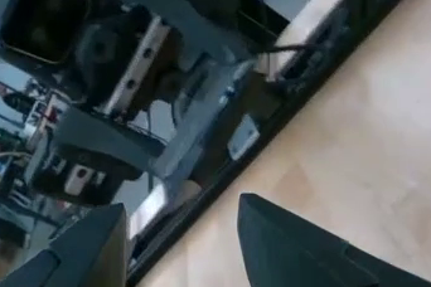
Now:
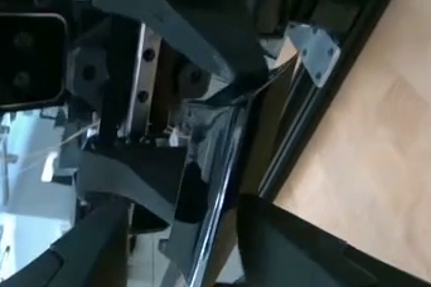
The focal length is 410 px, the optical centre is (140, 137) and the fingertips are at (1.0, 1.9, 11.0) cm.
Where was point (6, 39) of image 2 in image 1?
out of view
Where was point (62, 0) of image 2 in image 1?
out of view
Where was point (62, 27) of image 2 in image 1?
[85, 6]
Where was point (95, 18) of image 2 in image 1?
[110, 11]
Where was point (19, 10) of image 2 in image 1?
out of view
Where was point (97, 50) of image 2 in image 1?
[112, 33]
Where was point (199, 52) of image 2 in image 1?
[212, 43]
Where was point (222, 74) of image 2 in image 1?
[225, 61]
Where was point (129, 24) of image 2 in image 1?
[135, 26]
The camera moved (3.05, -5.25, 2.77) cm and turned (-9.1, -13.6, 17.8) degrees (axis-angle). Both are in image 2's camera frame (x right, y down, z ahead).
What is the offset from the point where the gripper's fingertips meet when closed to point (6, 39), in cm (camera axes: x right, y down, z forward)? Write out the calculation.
Match in image 1: out of view, so can't triangulate
Depth ≈ 17.6 cm
Right of the camera = (x - centre x) × depth / focal length = (6 - 140) × 17.6 / 410 = -5.8 cm
Down from the camera = (y - centre y) × depth / focal length = (39 - 137) × 17.6 / 410 = -4.2 cm
Offset = (right, down, depth) - fingertips = (-5.8, -4.2, 17.6) - (1.0, 1.9, 11.0) = (-6.8, -6.1, 6.6) cm
Is that point where the fingertips would close? no
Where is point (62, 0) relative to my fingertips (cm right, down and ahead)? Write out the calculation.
Match in image 1: out of view, so can't triangulate
Depth ≈ 18.6 cm
Right of the camera = (x - centre x) × depth / focal length = (62 - 140) × 18.6 / 410 = -3.5 cm
Down from the camera = (y - centre y) × depth / focal length = (0 - 137) × 18.6 / 410 = -6.2 cm
Offset = (right, down, depth) - fingertips = (-3.5, -6.2, 18.6) - (1.0, 1.9, 11.0) = (-4.5, -8.1, 7.6) cm
Is that point where the fingertips would close? no
